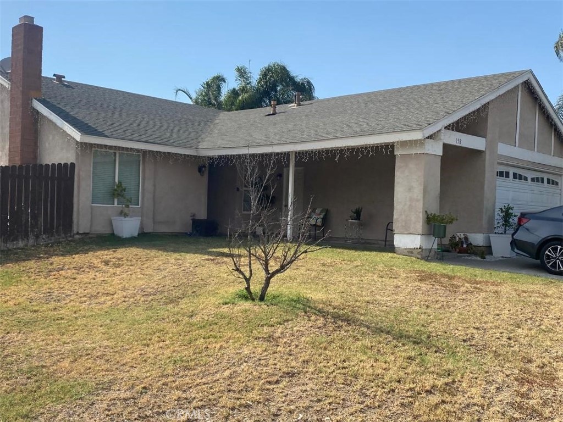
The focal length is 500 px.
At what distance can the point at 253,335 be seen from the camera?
568 cm

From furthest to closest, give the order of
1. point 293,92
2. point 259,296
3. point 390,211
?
point 293,92, point 390,211, point 259,296

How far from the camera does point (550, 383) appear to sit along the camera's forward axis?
4.84m

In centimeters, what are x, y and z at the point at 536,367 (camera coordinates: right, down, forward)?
(259, 159, 512)

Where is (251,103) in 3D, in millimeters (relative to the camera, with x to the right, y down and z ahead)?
(-1828, -6589, 30781)

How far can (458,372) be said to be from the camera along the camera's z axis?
4914 mm

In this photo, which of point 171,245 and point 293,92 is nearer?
point 171,245

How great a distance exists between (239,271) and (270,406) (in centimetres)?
248

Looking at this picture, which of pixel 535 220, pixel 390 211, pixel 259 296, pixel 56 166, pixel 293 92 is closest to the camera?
pixel 259 296

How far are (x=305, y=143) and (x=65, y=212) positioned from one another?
6.15 metres

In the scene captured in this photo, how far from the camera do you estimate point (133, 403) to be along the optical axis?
4457 millimetres

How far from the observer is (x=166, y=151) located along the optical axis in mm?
14180

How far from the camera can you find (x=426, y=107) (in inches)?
471

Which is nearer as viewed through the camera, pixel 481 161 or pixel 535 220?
pixel 535 220

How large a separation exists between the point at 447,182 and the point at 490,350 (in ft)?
27.8

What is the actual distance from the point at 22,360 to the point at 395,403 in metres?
3.85

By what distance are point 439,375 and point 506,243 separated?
27.4 ft

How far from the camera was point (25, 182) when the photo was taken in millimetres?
11469

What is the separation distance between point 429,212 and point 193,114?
10.7 m

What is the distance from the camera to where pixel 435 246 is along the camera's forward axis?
11.1 m

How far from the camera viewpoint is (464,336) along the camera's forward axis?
5.80 m

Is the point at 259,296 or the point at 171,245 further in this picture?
the point at 171,245

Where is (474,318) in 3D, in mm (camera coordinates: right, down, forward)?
(2431, 1363, 6367)
